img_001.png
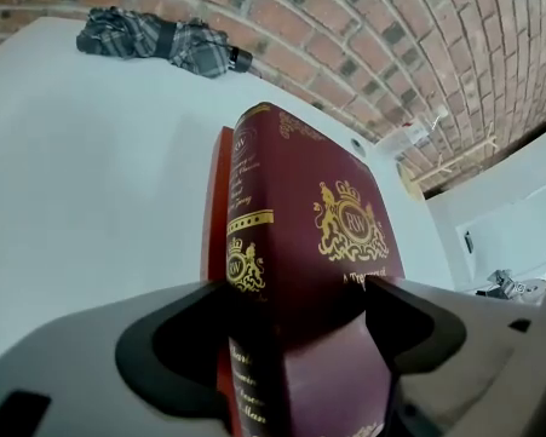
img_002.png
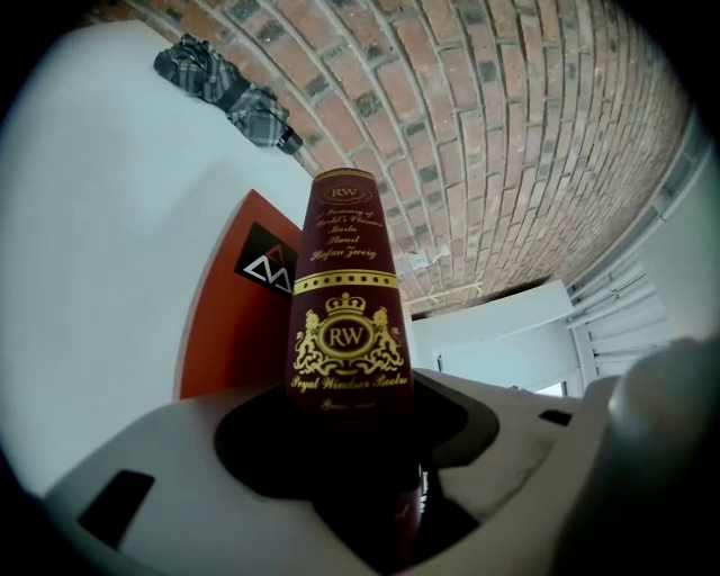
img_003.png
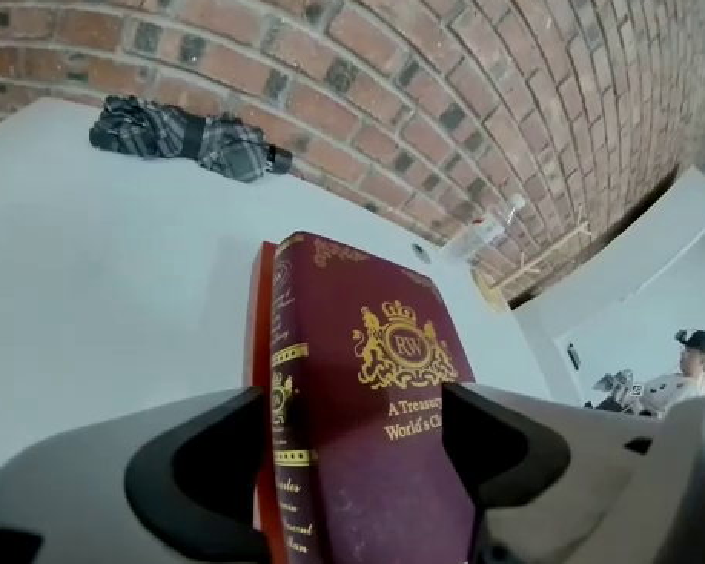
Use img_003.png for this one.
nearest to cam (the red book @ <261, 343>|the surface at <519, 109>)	The red book @ <261, 343>.
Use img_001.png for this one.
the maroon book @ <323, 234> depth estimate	0.112 meters.
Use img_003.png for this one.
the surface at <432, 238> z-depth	0.590 meters.
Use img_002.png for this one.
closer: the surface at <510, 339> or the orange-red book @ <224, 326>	The orange-red book @ <224, 326>.
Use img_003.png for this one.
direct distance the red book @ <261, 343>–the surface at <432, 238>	0.545 meters.
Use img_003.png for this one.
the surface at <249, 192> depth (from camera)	0.271 meters.
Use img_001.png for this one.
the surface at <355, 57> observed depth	0.254 meters.
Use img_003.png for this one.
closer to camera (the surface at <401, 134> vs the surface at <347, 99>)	The surface at <347, 99>.
